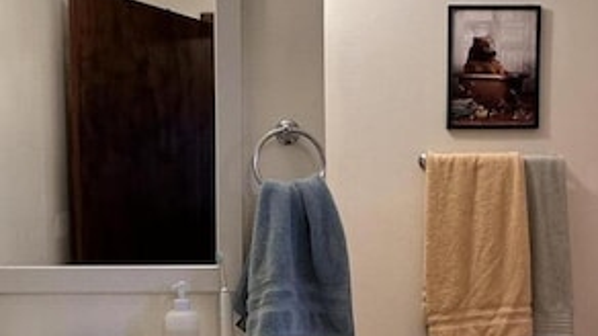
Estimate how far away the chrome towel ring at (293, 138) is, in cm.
160.6
